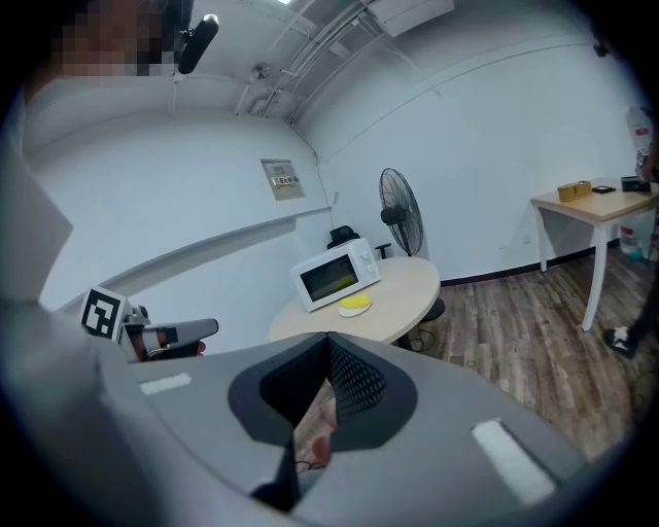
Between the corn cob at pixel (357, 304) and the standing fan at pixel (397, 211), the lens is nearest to the corn cob.
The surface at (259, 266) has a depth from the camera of 1.49 meters.
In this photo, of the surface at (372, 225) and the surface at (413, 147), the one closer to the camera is the surface at (413, 147).
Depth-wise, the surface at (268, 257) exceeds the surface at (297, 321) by 0.79 meters.
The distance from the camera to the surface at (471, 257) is 1.36 meters.
